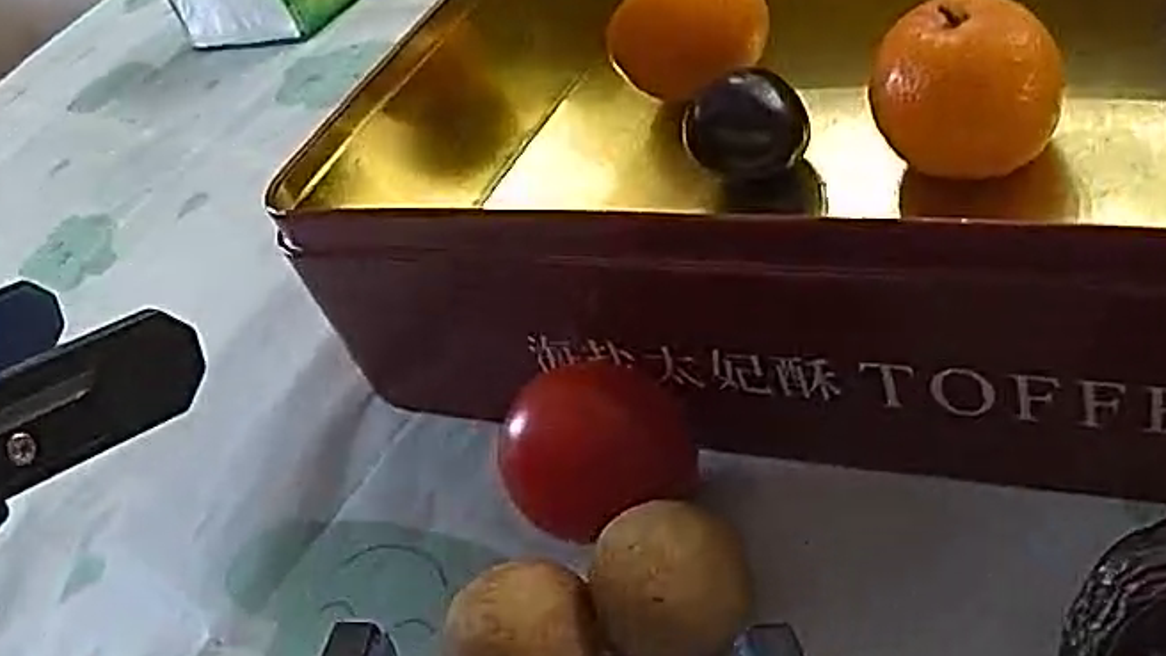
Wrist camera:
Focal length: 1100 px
A string stretched from the dark round fruit near column 745, row 125 to the smaller orange fruit near column 697, row 20 would measure 42mm.
Measured from the camera, the smaller orange fruit near column 697, row 20 is 250mm away.
Measured across, the dark round fruit near column 745, row 125 comes to 26mm.
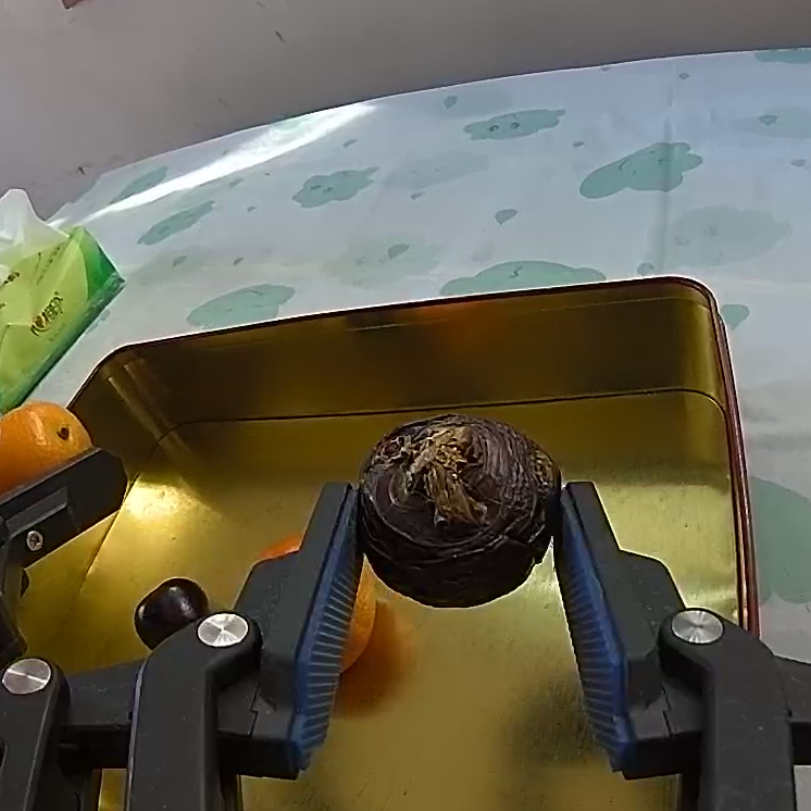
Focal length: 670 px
A string stretched from the dark wrinkled fruit near column 458, row 497 to the large orange near column 35, row 438 would measure 124mm.
Measured from the camera, the large orange near column 35, row 438 is 154mm away.
Measured across, the dark wrinkled fruit near column 458, row 497 comes to 33mm.
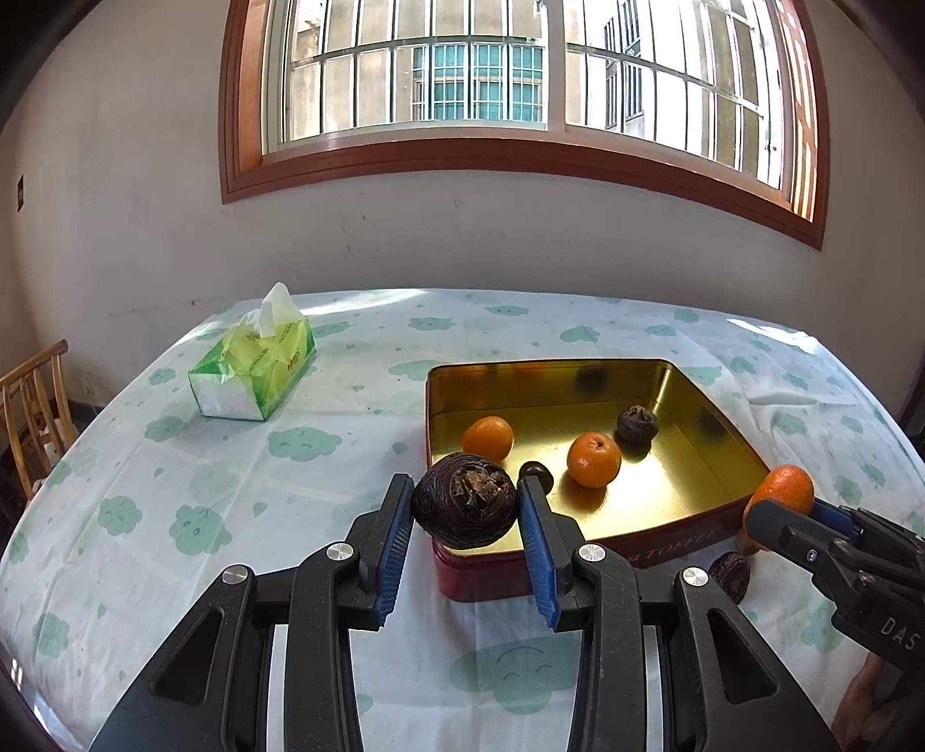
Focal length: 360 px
A string stretched from the dark wrinkled fruit near column 463, row 500 to the green tissue pack near column 242, row 379 would measure 270mm.
Measured from the camera, the dark wrinkled fruit near column 463, row 500 is 107mm away.
